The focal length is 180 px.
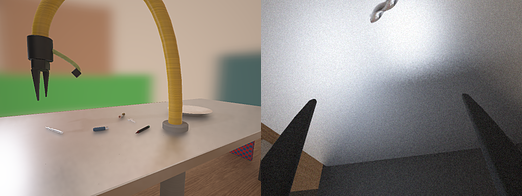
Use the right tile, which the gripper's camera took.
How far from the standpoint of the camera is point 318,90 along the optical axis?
28.0 cm

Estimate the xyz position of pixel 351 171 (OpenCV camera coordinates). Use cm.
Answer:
(-11.5, 20.6, 53.0)

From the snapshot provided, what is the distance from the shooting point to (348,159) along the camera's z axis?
0.515 m

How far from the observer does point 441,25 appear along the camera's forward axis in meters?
0.199

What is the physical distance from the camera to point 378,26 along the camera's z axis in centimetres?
19.6

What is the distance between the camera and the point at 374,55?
0.230 metres

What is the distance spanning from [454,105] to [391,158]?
27.8 cm

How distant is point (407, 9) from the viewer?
0.182 m

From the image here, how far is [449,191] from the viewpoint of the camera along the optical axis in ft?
1.488

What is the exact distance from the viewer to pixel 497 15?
0.631ft

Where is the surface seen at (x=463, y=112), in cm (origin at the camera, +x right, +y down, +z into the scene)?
(13.9, 2.6, 34.9)

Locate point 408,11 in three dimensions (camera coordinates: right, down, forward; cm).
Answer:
(1.8, -9.3, 18.4)

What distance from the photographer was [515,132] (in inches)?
17.03

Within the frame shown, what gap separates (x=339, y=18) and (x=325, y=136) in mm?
289
